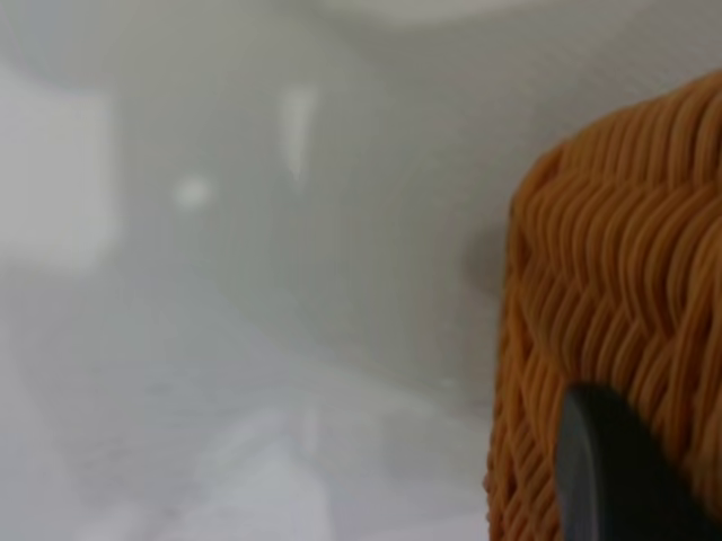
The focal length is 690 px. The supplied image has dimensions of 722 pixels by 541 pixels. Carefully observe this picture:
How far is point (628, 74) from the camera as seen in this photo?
0.806ft

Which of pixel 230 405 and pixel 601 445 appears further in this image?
pixel 230 405

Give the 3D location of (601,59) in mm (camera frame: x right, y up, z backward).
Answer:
(80, 76, -241)

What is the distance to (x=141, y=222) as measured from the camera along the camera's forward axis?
0.669ft

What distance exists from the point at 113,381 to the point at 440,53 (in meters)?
0.144

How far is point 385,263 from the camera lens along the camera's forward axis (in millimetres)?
231

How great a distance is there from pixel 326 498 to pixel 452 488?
0.049 m

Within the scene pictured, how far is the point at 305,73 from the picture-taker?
210mm

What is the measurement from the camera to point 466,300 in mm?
243

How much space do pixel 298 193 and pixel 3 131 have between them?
8.2cm

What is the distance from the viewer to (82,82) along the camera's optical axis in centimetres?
19.2

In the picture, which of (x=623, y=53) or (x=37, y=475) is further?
(x=623, y=53)

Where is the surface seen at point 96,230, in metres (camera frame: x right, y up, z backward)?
(-0.078, 0.014, -0.200)

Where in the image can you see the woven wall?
(621, 259)

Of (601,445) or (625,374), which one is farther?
(625,374)

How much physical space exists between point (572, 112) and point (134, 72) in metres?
0.144

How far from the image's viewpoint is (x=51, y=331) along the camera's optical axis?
202 millimetres

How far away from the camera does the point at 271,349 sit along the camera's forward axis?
22.4 cm
